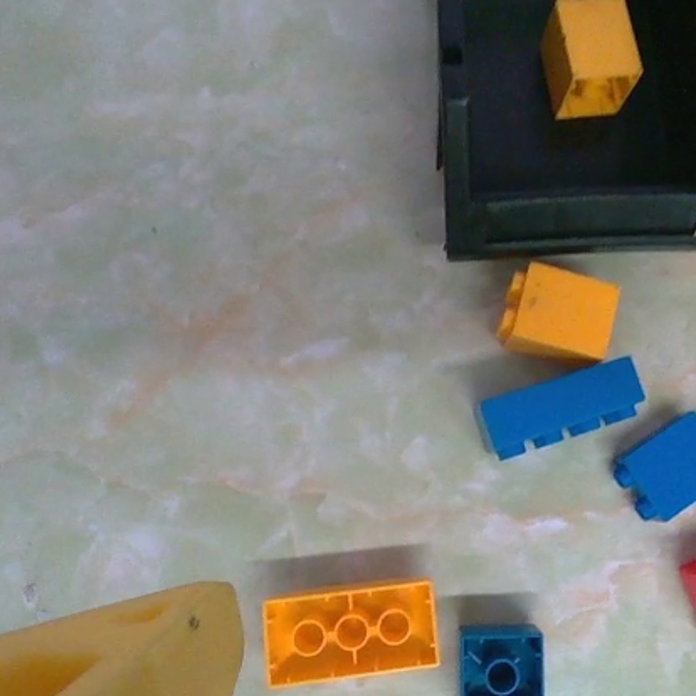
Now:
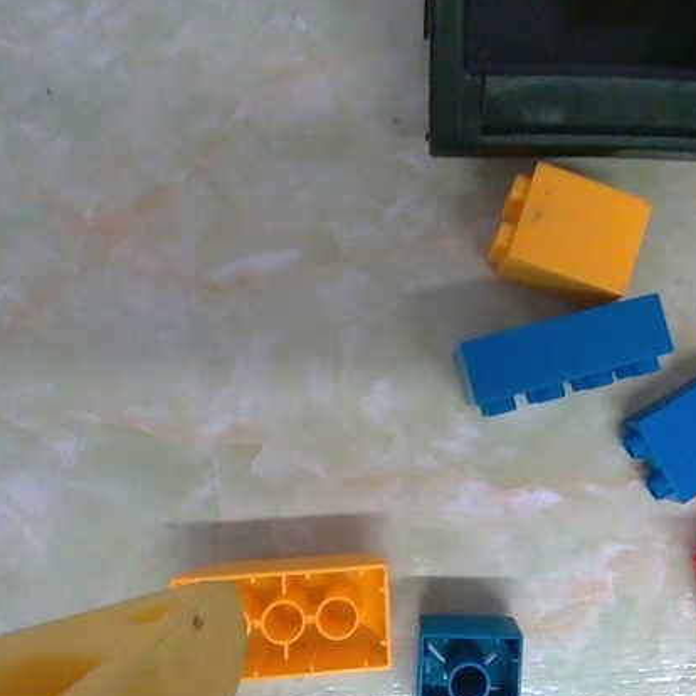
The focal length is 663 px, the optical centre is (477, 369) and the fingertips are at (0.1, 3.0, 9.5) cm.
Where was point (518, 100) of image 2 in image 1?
[512, 217]
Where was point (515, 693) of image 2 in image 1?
[540, 683]
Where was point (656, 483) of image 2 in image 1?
[643, 507]
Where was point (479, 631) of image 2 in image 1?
[508, 632]
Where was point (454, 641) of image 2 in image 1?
[488, 642]
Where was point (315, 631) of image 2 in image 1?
[377, 638]
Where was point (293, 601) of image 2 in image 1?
[358, 615]
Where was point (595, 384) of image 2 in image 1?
[586, 429]
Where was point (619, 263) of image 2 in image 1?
[598, 334]
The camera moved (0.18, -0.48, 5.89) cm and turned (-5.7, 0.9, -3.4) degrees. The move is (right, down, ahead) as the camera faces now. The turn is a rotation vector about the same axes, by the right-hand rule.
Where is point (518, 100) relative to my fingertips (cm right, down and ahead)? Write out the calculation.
Match in image 1: (512, 217)
Lens distortion: small
Corrected for the turn = (512, 217) rotated by (5.7, -0.9, 3.4) degrees = (514, 148)
Parallax in y = 148 - 100 = 48 px
Pixels from centre = 148 - 369 = -221 px
Depth = (focal length × move down - pixels from centre × move ahead) / parallax = (663 × (-0.48) - (-221) × 5.89) / 48 = (-318.24 - (-1301.69)) / 48 = 983.45 / 48 = 20.5 cm
Right of the camera = (x - centre x) × depth / focal length = (518 - 477) × 20.5 / 663 = 1.3 cm
Down from the camera = (y - centre y) × depth / focal length = (100 - 369) × 20.5 / 663 = -8.3 cm
Offset = (right, down, depth) - fingertips = (1.3, -8.3, 20.5) - (0.1, 3.0, 9.5) = (1.2, -11.3, 11.0) cm
Would closing now pinch that exact spot? no
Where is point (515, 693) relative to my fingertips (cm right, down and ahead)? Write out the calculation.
Match in image 1: (540, 683)
Lens distortion: small
Corrected for the turn = (540, 683) rotated by (5.7, -0.9, 3.4) degrees = (511, 608)
Parallax in y = 608 - 693 = -85 px
Pixels from centre = 608 - 369 = 239 px
Depth = (focal length × move down - pixels from centre × move ahead) / parallax = (663 × (-0.48) - 239 × 5.89) / (-85) = (-318.24 - 1407.71) / (-85) = -1725.95 / (-85) = 20.3 cm
Right of the camera = (x - centre x) × depth / focal length = (515 - 477) × 20.3 / 663 = 1.2 cm
Down from the camera = (y - centre y) × depth / focal length = (693 - 369) × 20.3 / 663 = 9.9 cm
Offset = (right, down, depth) - fingertips = (1.2, 9.9, 20.3) - (0.1, 3.0, 9.5) = (1.1, 6.9, 10.8) cm
Would closing now pinch that exact spot? no
